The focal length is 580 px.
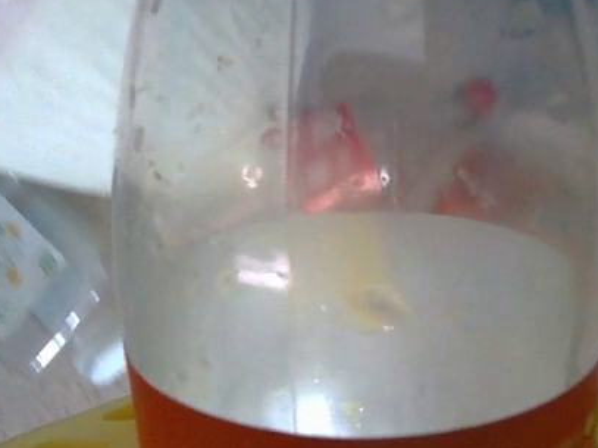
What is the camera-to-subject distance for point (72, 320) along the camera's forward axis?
0.385 m

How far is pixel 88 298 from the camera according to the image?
0.388 metres

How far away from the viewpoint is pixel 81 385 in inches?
15.37

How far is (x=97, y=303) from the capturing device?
1.295 ft

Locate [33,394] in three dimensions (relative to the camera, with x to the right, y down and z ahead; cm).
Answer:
(-17.3, 11.1, 39.9)

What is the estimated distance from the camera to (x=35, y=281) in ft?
1.174

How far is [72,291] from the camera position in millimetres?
374

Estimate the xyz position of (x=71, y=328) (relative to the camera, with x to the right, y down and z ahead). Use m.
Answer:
(-0.145, 0.067, 0.387)

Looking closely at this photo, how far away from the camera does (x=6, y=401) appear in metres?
0.403

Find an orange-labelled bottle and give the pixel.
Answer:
[359,210]

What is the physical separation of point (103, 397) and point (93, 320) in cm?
4.9

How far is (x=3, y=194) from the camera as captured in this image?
37.2cm
